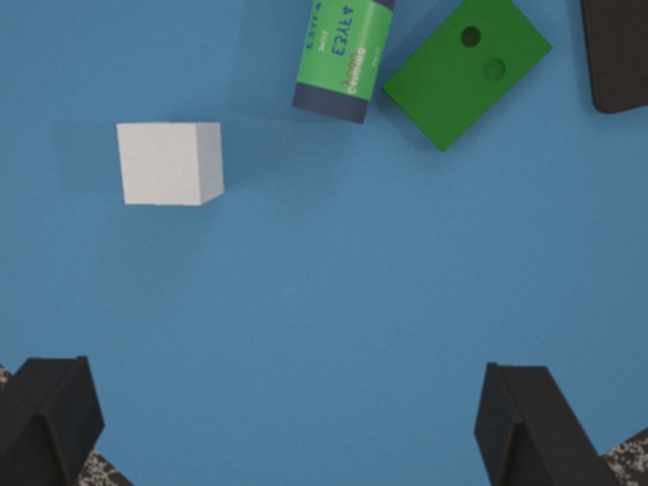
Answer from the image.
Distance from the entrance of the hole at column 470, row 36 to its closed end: 1 centimeter
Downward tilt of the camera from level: 74 degrees
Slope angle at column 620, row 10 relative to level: 0 degrees
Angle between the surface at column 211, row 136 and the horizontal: 90 degrees
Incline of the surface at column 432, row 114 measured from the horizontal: 0 degrees
